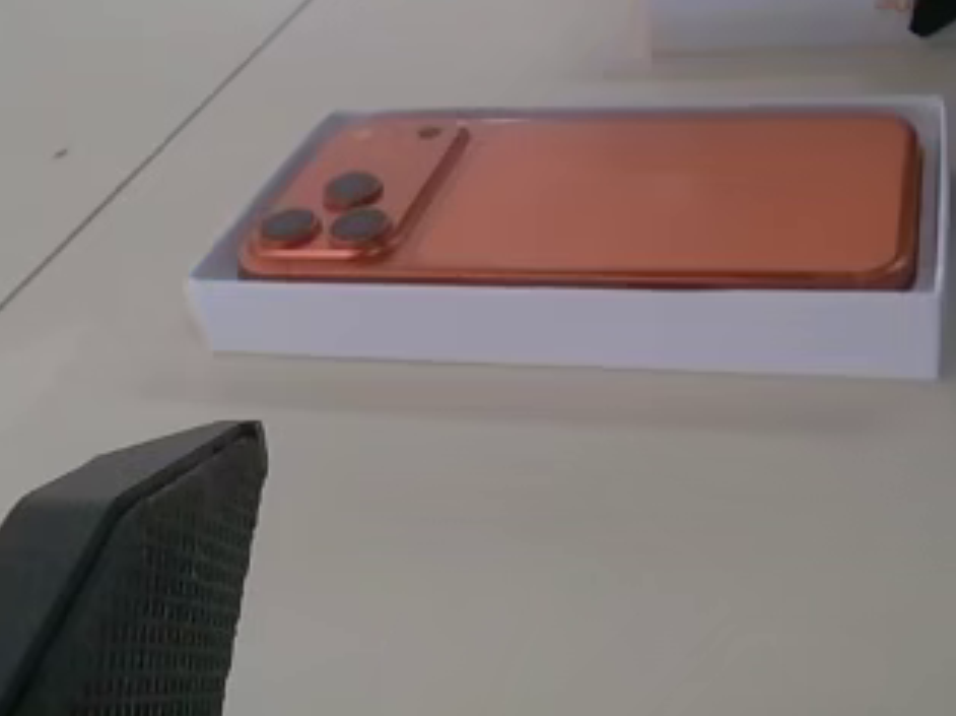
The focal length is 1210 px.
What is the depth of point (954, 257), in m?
0.28
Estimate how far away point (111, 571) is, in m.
0.07
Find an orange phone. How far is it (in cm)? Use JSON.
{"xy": [659, 199], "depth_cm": 28.2}
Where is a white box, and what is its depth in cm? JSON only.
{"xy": [768, 333], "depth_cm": 25.0}
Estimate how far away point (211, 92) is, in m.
0.44
